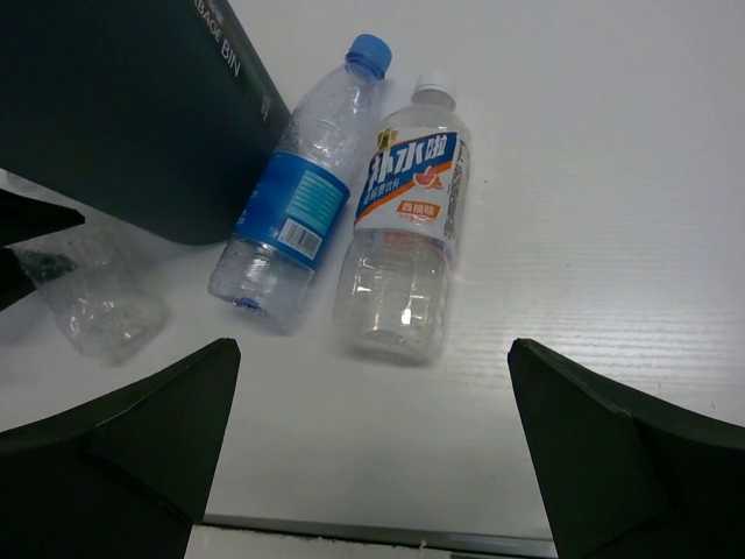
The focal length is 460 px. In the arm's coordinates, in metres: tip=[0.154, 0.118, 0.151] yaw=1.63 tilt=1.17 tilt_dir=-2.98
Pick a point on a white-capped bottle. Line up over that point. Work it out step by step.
White-capped bottle: pixel (394, 280)
Where the gripper would land: (436, 390)
Gap right in the image ≈ -0.015 m
Gap up in the image ≈ 0.059 m
Image right, in the arm's axes = (cos(yaw), sin(yaw)) = (cos(1.63), sin(1.63)) = (-0.059, 0.998)
Image up, in the arm's axes = (-sin(yaw), cos(yaw)) = (-0.998, -0.059)
Move = gap right × image right + gap up × image up = -0.015 × (-0.059, 0.998) + 0.059 × (-0.998, -0.059) = (-0.058, -0.018) m
New position = tip + move = (0.154, 0.118) + (-0.058, -0.018) = (0.096, 0.100) m
Length of the move = √((-0.058)² + (-0.018)²) = 0.061 m
Lined up before the move (within 0.02 m)? 0.061 ≥ 0.02, so no
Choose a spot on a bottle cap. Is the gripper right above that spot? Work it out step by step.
Bottle cap: pixel (368, 49)
Where the gripper would land: (436, 390)
Gap right in the image ≈ -0.032 m
Gap up in the image ≈ 0.241 m
Image right, in the arm's axes = (cos(yaw), sin(yaw)) = (cos(1.63), sin(1.63)) = (-0.059, 0.998)
Image up, in the arm's axes = (-sin(yaw), cos(yaw)) = (-0.998, -0.059)
Move = gap right × image right + gap up × image up = -0.032 × (-0.059, 0.998) + 0.241 × (-0.998, -0.059) = (-0.239, -0.046) m
New position = tip + move = (0.154, 0.118) + (-0.239, -0.046) = (-0.085, 0.072) m
Length of the move = √((-0.239)² + (-0.046)²) = 0.243 m
Lined up (within 0.02 m)? 0.243 ≥ 0.02, so no
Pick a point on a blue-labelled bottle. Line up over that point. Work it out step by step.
Blue-labelled bottle: pixel (272, 255)
Where the gripper would land: (436, 390)
Gap right in the image ≈ -0.095 m
Gap up in the image ≈ 0.084 m
Image right, in the arm's axes = (cos(yaw), sin(yaw)) = (cos(1.63), sin(1.63)) = (-0.059, 0.998)
Image up, in the arm's axes = (-sin(yaw), cos(yaw)) = (-0.998, -0.059)
Move = gap right × image right + gap up × image up = -0.095 × (-0.059, 0.998) + 0.084 × (-0.998, -0.059) = (-0.078, -0.100) m
New position = tip + move = (0.154, 0.118) + (-0.078, -0.100) = (0.076, 0.018) m
Length of the move = √((-0.078)² + (-0.100)²) = 0.127 m
Lined up before the move (within 0.02 m)? 0.127 ≥ 0.02, so no
